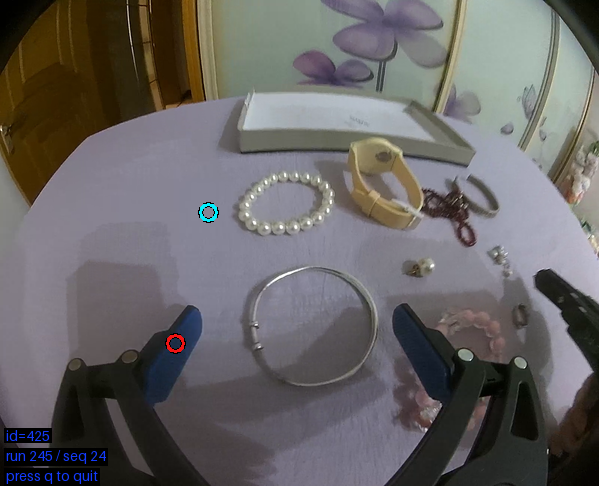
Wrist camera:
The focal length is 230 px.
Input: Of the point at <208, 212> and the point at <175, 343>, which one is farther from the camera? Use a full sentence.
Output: From the camera's viewpoint, the farther of the point at <175, 343> and the point at <208, 212> is the point at <208, 212>.
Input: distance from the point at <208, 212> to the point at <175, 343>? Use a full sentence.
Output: The point at <175, 343> lies at a distance from the point at <208, 212> of about 11.1 centimeters.
